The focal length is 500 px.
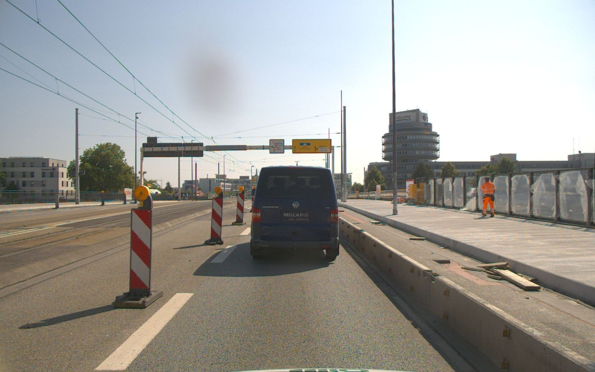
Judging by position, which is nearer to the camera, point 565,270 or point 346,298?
point 346,298

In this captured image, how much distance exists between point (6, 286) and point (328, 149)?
6761 cm

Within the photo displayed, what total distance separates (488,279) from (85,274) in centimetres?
713

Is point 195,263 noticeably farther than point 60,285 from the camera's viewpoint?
Yes

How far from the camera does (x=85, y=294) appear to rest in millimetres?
7008

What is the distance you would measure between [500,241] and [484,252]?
4.37ft

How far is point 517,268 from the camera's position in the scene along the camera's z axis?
32.3ft

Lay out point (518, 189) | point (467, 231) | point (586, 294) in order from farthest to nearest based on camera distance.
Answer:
point (518, 189) → point (467, 231) → point (586, 294)

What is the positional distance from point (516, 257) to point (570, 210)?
9.03 metres

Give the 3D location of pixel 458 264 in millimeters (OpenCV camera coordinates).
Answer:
(3373, 1676, 10819)

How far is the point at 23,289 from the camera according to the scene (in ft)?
23.5

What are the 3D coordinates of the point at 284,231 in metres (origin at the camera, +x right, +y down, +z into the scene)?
(-0.35, 0.89, 9.78)

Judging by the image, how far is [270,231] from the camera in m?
9.79

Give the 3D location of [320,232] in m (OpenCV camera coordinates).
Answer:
(0.36, 0.92, 9.82)

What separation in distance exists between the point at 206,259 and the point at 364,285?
155 inches

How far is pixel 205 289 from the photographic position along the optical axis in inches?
294

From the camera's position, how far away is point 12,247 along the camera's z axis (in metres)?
11.1

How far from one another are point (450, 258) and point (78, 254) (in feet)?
26.0

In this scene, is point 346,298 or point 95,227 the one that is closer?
point 346,298

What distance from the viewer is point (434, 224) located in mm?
18282

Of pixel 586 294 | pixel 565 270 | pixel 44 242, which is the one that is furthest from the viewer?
pixel 44 242

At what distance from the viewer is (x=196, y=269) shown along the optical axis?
9.22 m

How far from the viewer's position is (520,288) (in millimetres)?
8231
